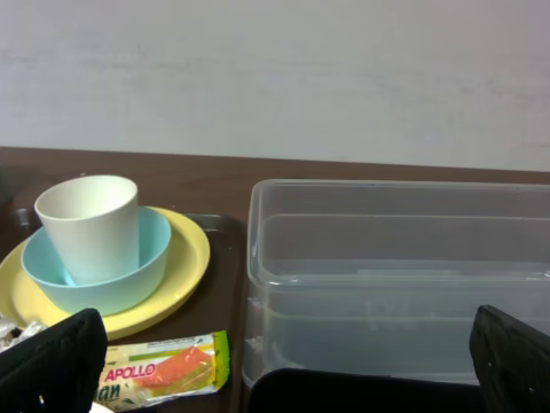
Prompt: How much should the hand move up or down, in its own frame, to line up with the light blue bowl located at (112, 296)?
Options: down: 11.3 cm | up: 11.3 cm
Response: down: 11.3 cm

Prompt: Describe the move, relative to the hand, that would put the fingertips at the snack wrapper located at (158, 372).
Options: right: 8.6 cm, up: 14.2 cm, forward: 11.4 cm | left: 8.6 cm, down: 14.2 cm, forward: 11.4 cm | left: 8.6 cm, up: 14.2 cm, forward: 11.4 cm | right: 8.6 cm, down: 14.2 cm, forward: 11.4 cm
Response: left: 8.6 cm, down: 14.2 cm, forward: 11.4 cm

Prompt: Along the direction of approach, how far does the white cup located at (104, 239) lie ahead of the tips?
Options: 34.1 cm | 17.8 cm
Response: 17.8 cm

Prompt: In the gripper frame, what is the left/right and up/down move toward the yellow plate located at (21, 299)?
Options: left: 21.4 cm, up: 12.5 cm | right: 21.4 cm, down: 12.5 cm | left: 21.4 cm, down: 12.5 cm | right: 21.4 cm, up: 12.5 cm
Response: left: 21.4 cm, down: 12.5 cm

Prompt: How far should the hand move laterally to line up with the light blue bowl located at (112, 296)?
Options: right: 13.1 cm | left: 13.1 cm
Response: left: 13.1 cm

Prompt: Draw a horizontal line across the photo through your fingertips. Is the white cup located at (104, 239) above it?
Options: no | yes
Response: yes

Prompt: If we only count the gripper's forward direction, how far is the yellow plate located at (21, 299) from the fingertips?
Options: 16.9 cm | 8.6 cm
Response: 16.9 cm

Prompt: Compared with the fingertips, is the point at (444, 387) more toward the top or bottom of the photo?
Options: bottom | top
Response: bottom

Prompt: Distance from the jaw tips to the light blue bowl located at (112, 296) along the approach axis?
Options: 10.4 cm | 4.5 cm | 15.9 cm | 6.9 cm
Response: 15.9 cm

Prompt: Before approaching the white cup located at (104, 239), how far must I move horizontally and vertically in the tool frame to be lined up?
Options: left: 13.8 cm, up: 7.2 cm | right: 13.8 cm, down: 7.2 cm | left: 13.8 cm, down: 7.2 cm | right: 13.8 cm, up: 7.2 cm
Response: left: 13.8 cm, down: 7.2 cm

